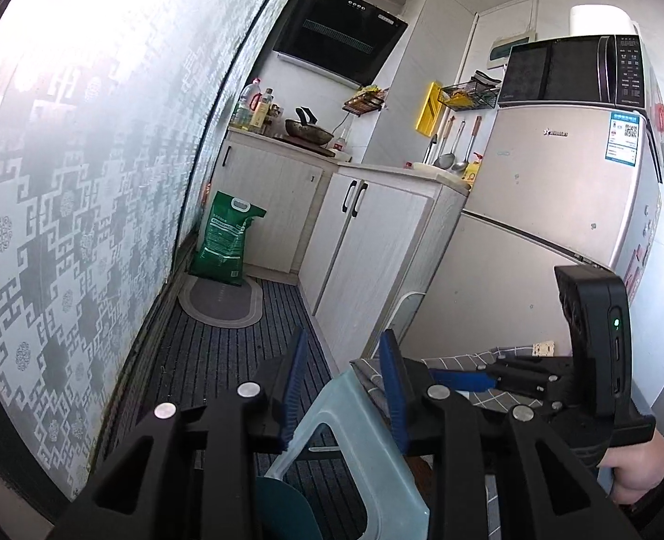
Please verify whether the lens is less than 100 cm from the spot at (486, 209). (Y/N)
Answer:
Y.
please estimate depth for the fridge @ (557, 216)
I need it in centimetres.
Answer:
About 39 cm.
Say which is nearer to the lens: the green sack @ (227, 239) or the spot at (338, 87).
Answer:
The green sack @ (227, 239).
For this image, determine the depth of the pale green plastic stool @ (361, 459). I need it in centimetres.
Answer:
About 24 cm.
